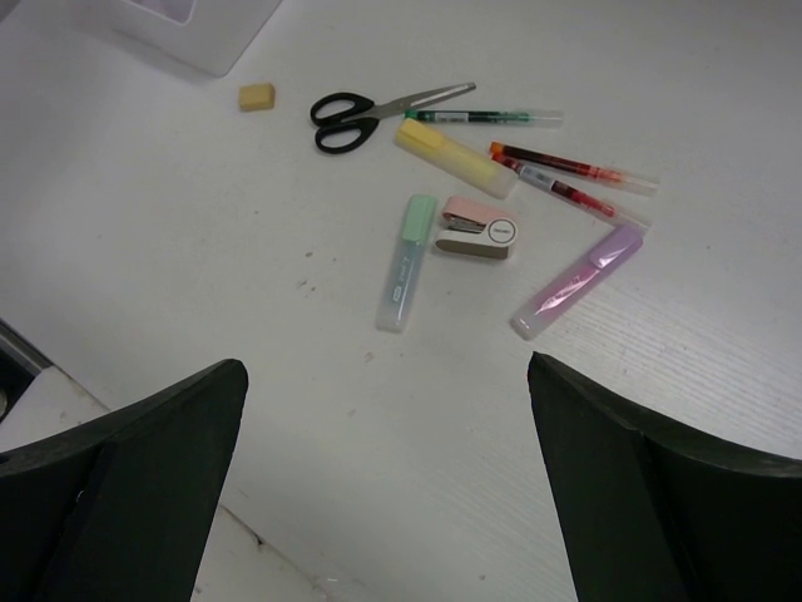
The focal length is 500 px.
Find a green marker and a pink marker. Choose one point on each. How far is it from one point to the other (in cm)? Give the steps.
Green marker: pixel (541, 118), depth: about 43.7 cm
Pink marker: pixel (578, 281), depth: about 38.3 cm
Difference across the image: about 14.8 cm
Depth difference = 43.7 - 38.3 = 5.4 cm
Total distance = sqrt(difference across the image^2 + depth difference^2) = sqrt(14.8^2 + 5.4^2) = 15.8 cm
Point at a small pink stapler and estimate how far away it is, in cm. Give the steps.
Pixel: (483, 231)
Opposite edges: (448, 223), (515, 239)
Apparent size = sqrt((515 - 448)^2 + (239 - 223)^2) = 69 px
Real size: about 5.6 cm
Distance = focal length * real size / apparent size = 500 * 5.6 / 69 = 40.6 cm
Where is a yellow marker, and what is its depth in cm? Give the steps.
Pixel: (458, 159)
Opposite edges: (399, 128), (511, 187)
Apparent size = sqrt((511 - 399)^2 + (187 - 128)^2) = 127 px
Real size: about 11.3 cm
Distance = focal length * real size / apparent size = 500 * 11.3 / 127 = 44.5 cm
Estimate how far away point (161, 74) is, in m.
0.529
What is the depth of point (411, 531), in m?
0.360
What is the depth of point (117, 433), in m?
0.088
